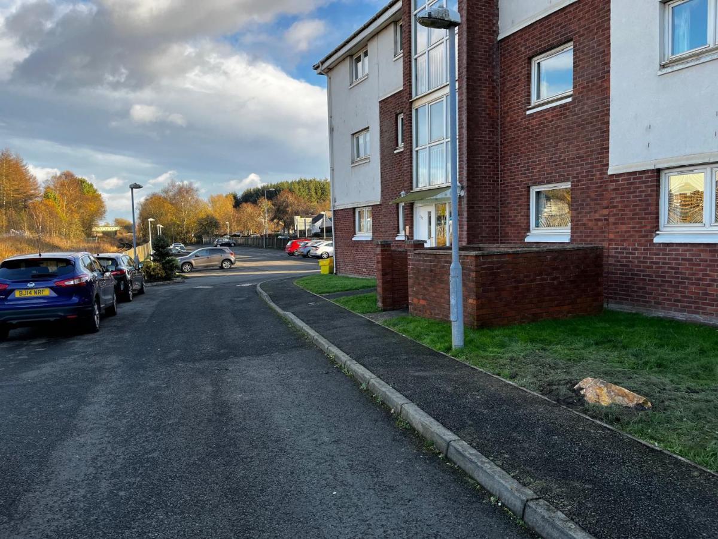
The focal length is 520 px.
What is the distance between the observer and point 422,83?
1431 cm

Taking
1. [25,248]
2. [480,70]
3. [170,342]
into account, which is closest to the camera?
[170,342]

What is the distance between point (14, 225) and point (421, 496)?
46.9 m

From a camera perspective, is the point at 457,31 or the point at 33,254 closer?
the point at 33,254

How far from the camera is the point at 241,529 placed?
3070 millimetres

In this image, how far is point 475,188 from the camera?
12422 millimetres

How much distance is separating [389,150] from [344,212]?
3958 mm

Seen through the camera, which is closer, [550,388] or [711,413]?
[711,413]

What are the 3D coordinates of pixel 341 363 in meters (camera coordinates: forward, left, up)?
(6.88, 0.23, -1.25)

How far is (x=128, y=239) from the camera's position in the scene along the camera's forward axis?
241 ft

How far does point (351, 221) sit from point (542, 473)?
659 inches

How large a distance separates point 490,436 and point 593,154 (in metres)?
7.70

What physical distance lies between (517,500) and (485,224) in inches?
392

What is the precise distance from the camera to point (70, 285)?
31.7 feet

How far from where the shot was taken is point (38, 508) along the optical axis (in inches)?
132

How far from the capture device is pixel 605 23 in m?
9.61

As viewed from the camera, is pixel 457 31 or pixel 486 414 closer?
pixel 486 414

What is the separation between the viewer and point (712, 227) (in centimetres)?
793

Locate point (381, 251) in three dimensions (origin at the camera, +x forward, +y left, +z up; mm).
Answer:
(10766, -467, 367)

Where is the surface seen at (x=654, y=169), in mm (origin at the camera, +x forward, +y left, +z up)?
(8719, -4986, 1689)

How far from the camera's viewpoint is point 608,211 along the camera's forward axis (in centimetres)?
960

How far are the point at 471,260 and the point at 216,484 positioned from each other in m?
5.16

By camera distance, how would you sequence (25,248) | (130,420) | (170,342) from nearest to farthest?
1. (130,420)
2. (170,342)
3. (25,248)
